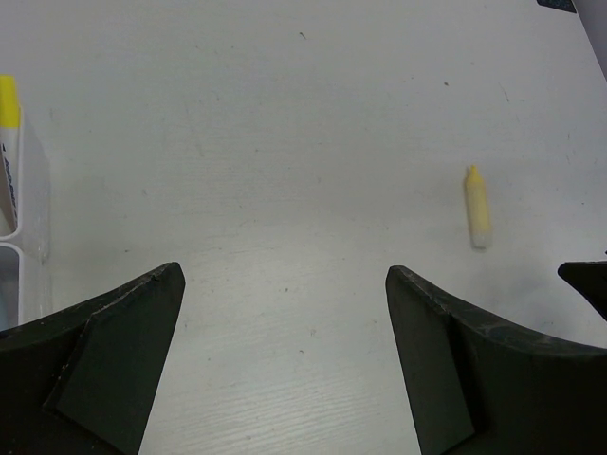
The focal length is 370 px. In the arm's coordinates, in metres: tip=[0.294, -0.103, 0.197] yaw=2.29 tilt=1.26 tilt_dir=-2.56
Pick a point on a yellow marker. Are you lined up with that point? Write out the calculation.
Yellow marker: pixel (479, 220)
Going straight down, the gripper lands at: (209, 319)
Error right in the picture ≈ 0.301 m
Error up in the picture ≈ 0.126 m
Picture right, in the arm's axes = (cos(yaw), sin(yaw)) = (cos(2.29), sin(2.29)) = (-0.659, 0.752)
Picture up, in the arm's axes = (-sin(yaw), cos(yaw)) = (-0.752, -0.659)
Move = error right × picture right + error up × picture up = 0.301 × (-0.659, 0.752) + 0.126 × (-0.752, -0.659) = (-0.293, 0.143) m
Goal = tip + move = (0.294, -0.103) + (-0.293, 0.143) = (0.001, 0.040) m
Distance to move = √((-0.293)² + 0.143²) = 0.326 m
Lined up (within 0.02 m)? 0.326 ≥ 0.02, so no
